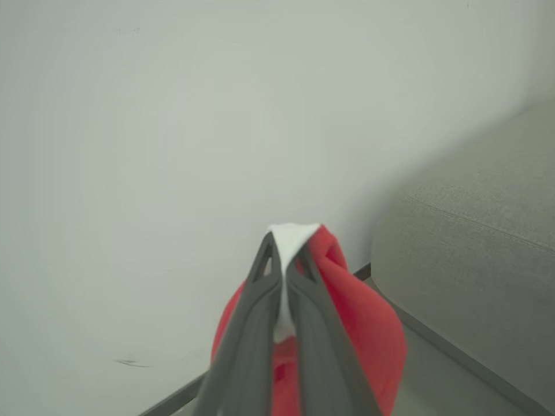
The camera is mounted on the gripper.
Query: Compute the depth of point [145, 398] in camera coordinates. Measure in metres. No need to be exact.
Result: 0.49 m, roughly.
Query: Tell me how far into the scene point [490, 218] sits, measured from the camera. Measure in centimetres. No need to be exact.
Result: Its depth is about 37 cm.
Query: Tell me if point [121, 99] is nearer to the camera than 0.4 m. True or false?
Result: True
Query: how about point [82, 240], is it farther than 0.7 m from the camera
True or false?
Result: False
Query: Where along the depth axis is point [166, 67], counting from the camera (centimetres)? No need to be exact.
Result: That's 33 cm.
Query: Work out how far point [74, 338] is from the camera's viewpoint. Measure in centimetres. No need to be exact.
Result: Roughly 39 cm.
